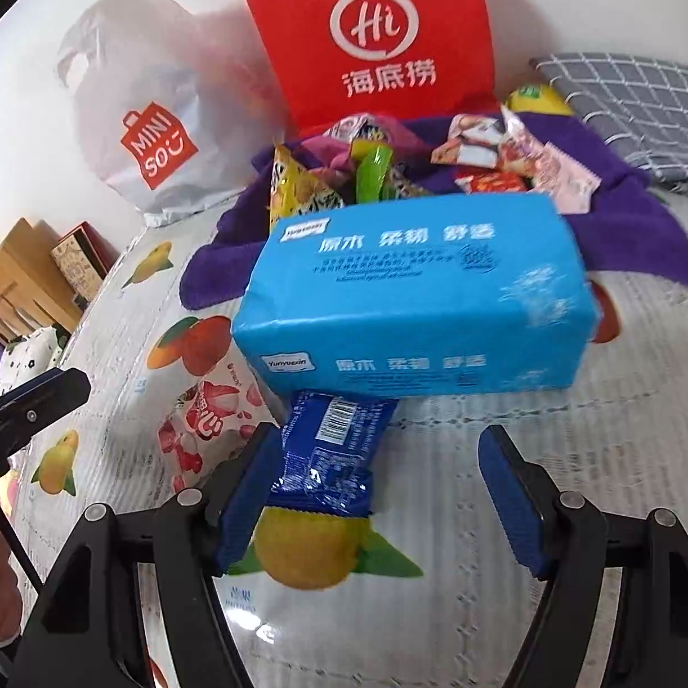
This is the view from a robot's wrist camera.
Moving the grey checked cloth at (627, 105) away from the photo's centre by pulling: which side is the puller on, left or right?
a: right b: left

a

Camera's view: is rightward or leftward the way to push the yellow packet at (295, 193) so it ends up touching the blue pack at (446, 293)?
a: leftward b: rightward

b

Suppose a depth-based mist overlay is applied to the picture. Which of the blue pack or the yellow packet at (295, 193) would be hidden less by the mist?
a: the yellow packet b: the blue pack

b

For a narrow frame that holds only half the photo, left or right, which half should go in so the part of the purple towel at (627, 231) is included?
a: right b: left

a

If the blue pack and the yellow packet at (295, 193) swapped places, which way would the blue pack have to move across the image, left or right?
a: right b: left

b

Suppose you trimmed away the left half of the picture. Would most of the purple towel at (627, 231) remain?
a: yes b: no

a

